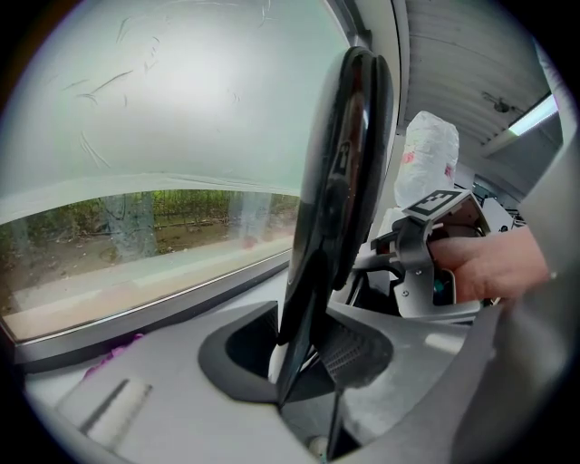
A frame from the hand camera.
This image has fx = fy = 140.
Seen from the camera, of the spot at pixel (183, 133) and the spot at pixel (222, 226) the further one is the spot at pixel (222, 226).
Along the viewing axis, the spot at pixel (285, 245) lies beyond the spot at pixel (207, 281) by 402 mm.
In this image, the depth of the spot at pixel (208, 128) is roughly 260 mm.
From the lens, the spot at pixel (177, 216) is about 322 mm away.
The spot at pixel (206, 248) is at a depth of 438 mm.
